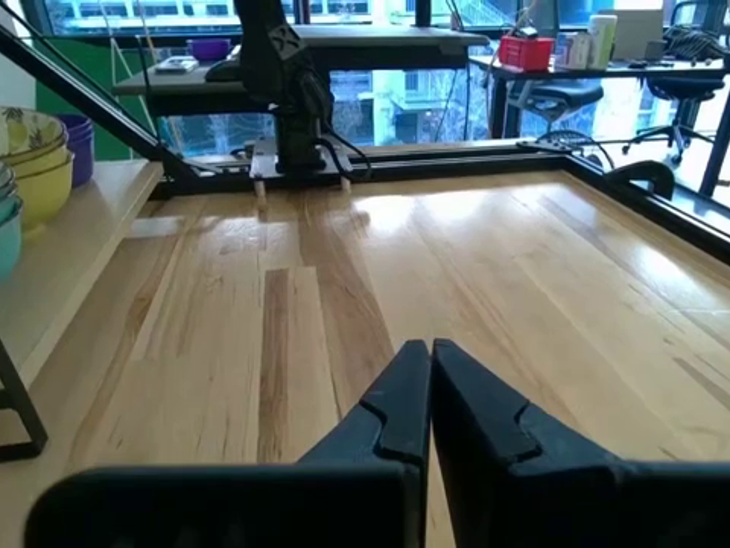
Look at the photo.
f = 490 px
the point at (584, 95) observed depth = 2977 millimeters
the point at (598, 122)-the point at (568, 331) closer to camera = the point at (568, 331)
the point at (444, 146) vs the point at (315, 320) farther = the point at (444, 146)
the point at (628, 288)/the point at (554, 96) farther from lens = the point at (554, 96)
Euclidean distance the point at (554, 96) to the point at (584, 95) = 178 millimeters
